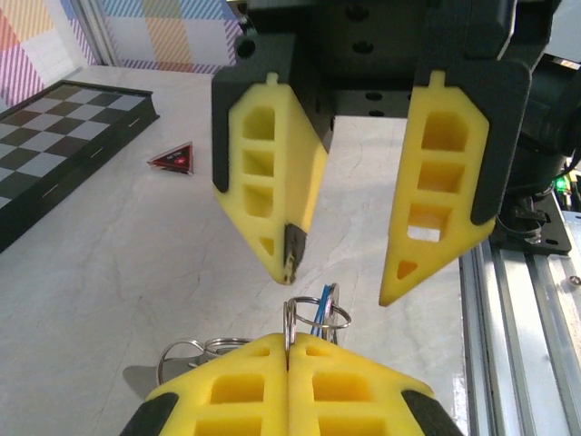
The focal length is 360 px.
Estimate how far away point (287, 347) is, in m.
0.081
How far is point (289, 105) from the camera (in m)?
0.103
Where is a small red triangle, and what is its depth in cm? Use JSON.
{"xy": [178, 159], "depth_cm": 46.7}
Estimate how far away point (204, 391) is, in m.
0.066
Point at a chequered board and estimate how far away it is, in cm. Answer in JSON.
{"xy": [41, 135], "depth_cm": 46.3}
